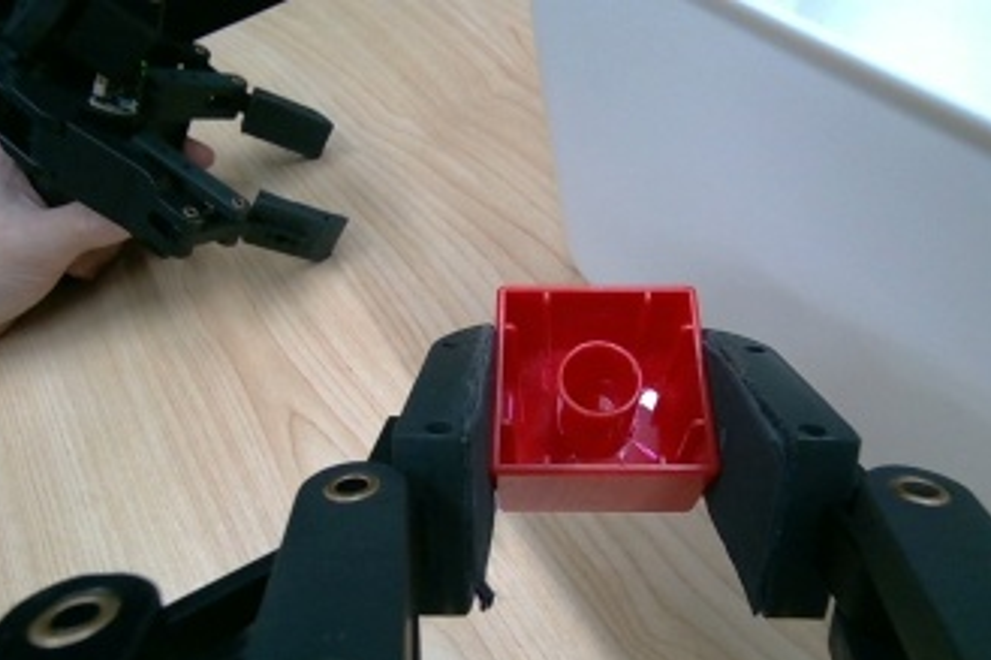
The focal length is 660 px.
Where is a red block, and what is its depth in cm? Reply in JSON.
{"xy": [603, 444], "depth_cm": 10.3}
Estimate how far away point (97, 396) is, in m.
0.27
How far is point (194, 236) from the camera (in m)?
0.24
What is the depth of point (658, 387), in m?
0.12
